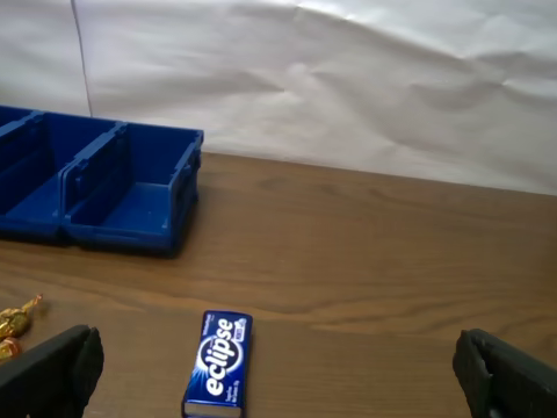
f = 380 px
Report the point-to-point distance between the point at column 352, row 209 and the point at column 330, row 36. (in cm)
24.3 centimetres
How far does the camera sit from the point at column 330, row 36, in cm?
52.9 centimetres
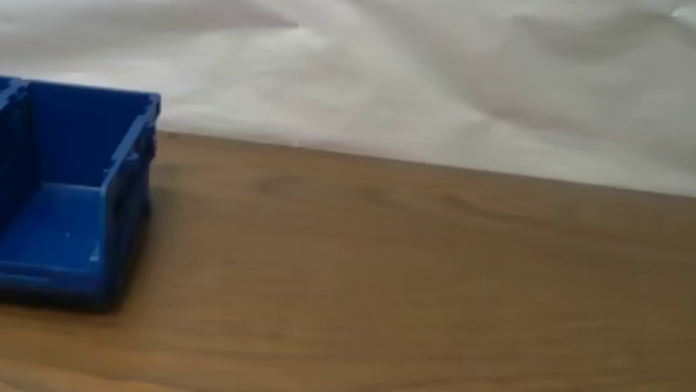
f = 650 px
Report the point-to-point distance between the point at column 221, row 196 and the point at column 112, row 387. (in cm)
22.4 centimetres
How far does the camera sit from the point at column 20, row 150, in cm?
43.7 centimetres
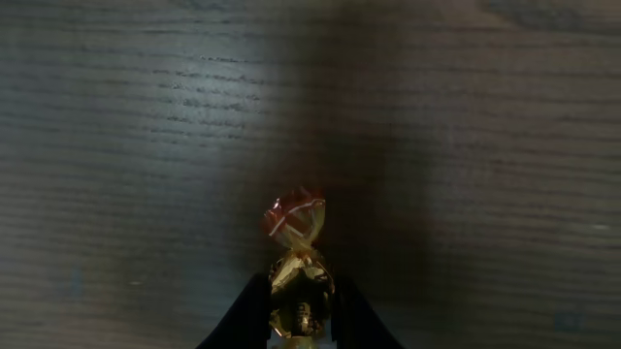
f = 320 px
Report the point-to-point distance between the point at column 473, row 316 and the point at column 538, row 169. (in cm)
5.1 centimetres
How far does the camera sit from the point at column 214, row 272, in cm?
10.2 centimetres
